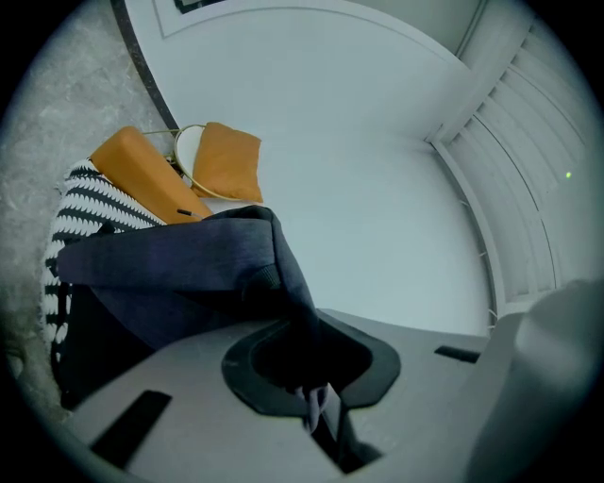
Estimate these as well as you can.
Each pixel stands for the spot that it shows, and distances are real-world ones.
the point at <384, 273> to the point at <333, 284> straight line - 33.6 centimeters
the point at <351, 136> to the point at <434, 261> straight line - 127.0 centimeters
the point at <305, 167> to the point at <352, 224> straight line - 52.6 centimeters
